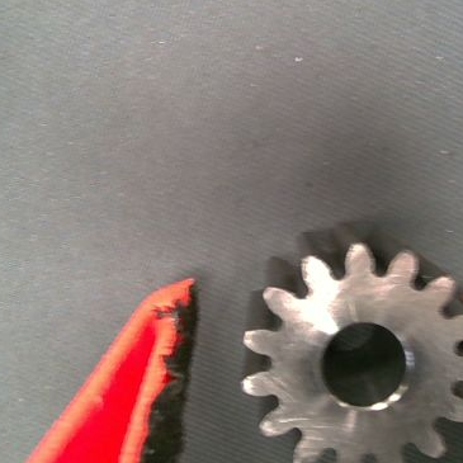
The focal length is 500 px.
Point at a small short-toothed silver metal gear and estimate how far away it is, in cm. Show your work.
Pixel: (390, 302)
Opposite edges: (362, 244), (362, 458)
Size in pixels = 458 - 244 = 214 px
Physical size ≈ 3.7 cm
Depth = focal length · physical size / size in pixels = 500 · 3.7 / 214 = 8.6 cm
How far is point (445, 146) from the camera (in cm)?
10.8
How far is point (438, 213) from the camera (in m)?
0.109
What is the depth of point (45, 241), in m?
0.108
